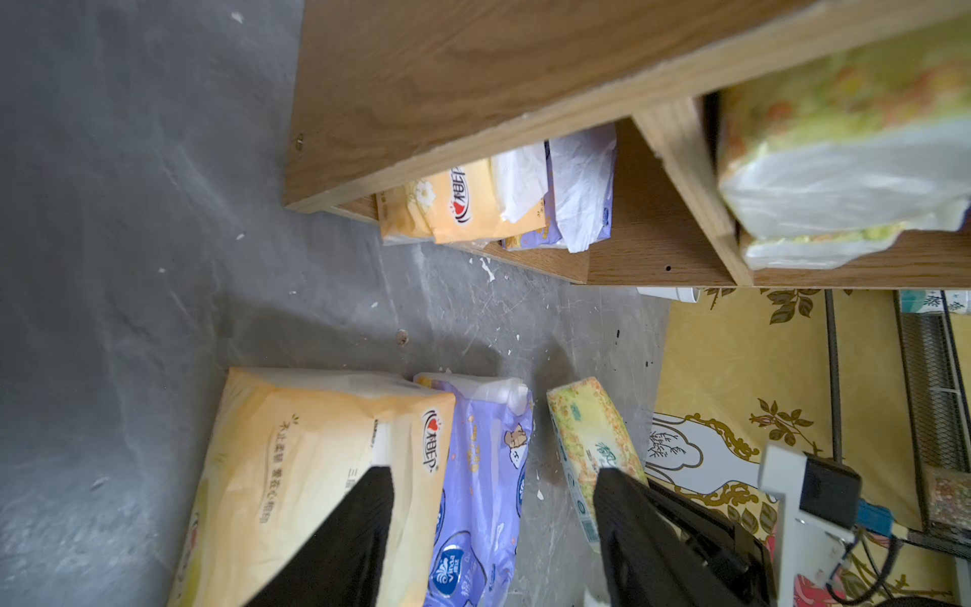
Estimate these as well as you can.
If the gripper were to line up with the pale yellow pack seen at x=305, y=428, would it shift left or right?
From what I can see, left.
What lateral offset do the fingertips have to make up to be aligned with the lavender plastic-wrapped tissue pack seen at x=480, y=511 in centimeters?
My estimate is 0.4 cm to the left.
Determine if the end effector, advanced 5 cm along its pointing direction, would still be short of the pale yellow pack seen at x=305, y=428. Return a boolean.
False
